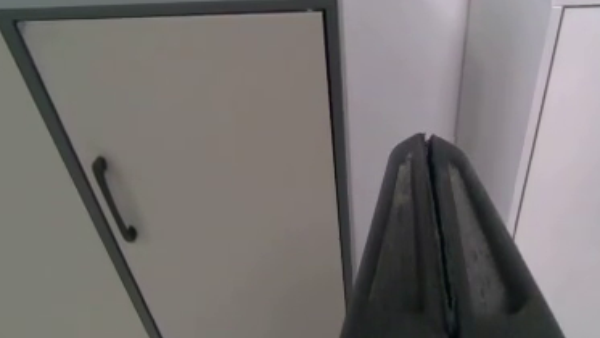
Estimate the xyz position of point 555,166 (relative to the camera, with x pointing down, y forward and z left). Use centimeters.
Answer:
(-0.3, 48.8, -25.5)

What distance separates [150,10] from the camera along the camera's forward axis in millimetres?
426

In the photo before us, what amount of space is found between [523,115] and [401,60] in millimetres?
273

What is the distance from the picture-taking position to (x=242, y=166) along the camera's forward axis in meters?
0.512

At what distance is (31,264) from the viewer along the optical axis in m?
0.604

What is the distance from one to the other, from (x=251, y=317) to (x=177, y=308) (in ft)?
0.285

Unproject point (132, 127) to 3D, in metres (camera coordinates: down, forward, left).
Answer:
(-0.036, 0.491, 0.145)

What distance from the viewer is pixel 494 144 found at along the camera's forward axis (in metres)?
0.577

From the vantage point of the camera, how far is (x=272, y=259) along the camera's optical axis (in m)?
0.589

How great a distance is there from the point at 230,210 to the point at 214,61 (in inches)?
6.45

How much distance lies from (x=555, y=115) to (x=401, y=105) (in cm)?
32.2

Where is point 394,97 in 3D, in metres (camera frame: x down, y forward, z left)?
(-0.104, 0.751, -0.140)

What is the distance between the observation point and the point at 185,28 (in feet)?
1.412

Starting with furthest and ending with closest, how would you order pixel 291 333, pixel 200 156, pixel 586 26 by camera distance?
pixel 291 333
pixel 200 156
pixel 586 26

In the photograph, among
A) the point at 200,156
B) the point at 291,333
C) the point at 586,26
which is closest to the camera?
the point at 586,26

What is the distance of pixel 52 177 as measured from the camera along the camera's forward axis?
0.528 meters

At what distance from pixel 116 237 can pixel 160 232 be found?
4.5 cm

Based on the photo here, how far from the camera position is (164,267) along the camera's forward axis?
601 millimetres

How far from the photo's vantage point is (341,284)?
0.610m

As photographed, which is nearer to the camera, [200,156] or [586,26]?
[586,26]

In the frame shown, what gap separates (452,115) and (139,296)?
49.0cm
